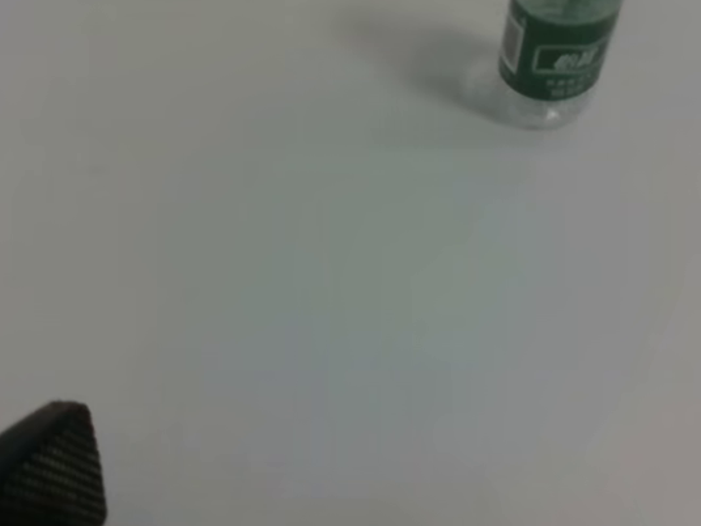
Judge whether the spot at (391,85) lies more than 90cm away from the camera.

No.

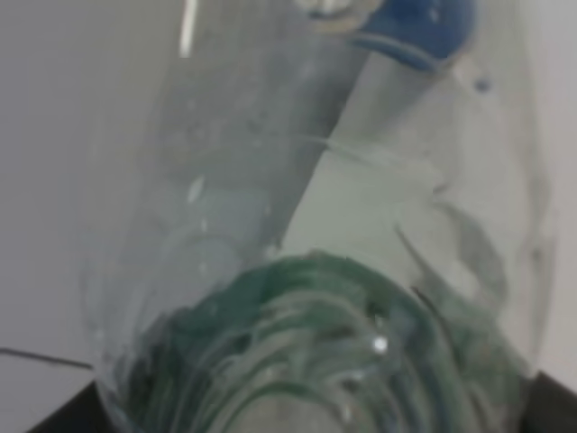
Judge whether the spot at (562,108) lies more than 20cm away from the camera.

Yes.

